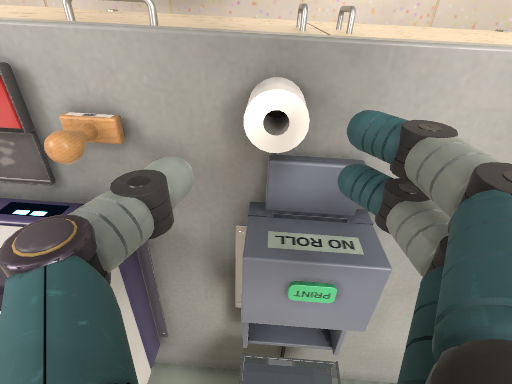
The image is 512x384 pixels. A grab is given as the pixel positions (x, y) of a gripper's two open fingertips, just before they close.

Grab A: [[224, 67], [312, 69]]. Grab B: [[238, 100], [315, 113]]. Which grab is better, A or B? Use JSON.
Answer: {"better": "B", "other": "slips"}

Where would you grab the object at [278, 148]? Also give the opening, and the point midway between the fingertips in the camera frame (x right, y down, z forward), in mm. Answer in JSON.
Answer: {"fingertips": [[236, 113], [317, 111]], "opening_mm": 80, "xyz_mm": [20, -79, 285]}

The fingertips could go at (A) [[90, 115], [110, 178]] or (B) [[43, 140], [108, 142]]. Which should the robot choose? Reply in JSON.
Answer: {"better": "B", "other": "slips"}

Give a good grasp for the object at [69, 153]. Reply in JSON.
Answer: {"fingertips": [[65, 106], [89, 169]]}

